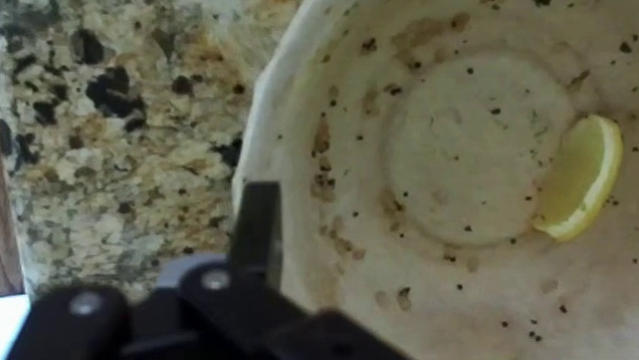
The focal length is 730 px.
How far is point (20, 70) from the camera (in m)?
0.268
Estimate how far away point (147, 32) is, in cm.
27.2
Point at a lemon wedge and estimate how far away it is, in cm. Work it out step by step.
Pixel: (577, 182)
Edges: (553, 237), (608, 119)
Size in the image = √((608 − 553)² + (237 − 119)²) = 130 px
Physical size ≈ 5.3 cm
Depth = focal length × physical size / size in the image = 730 × 5.3 / 130 = 29.8 cm
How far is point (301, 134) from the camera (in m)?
0.258
